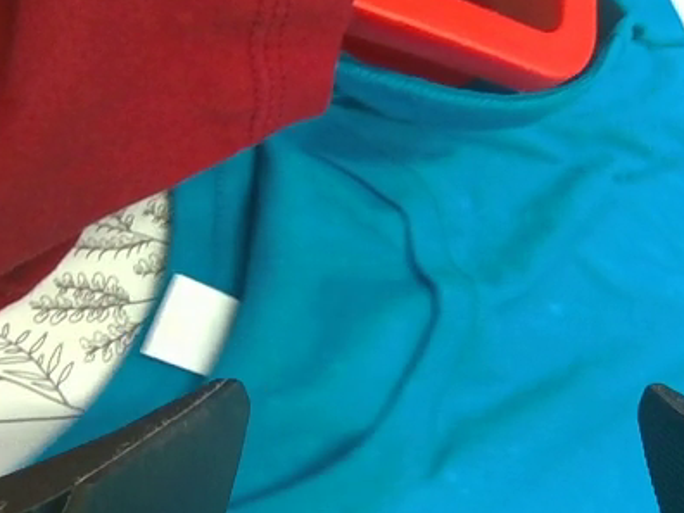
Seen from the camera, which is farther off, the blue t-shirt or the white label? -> The blue t-shirt
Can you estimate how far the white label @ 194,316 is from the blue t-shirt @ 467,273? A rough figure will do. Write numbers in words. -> Ten centimetres
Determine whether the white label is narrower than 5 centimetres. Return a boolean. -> True
